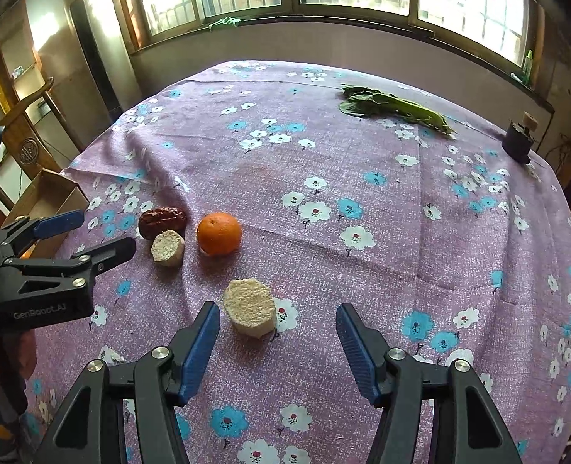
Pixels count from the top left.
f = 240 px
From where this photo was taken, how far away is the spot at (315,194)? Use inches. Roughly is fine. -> Roughly 8 in
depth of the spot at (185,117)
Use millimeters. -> Roughly 342 mm
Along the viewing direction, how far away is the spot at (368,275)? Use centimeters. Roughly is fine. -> Roughly 16 cm
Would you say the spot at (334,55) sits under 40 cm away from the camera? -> No
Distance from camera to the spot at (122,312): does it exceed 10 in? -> No
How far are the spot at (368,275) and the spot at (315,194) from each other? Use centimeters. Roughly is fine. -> Roughly 9 cm
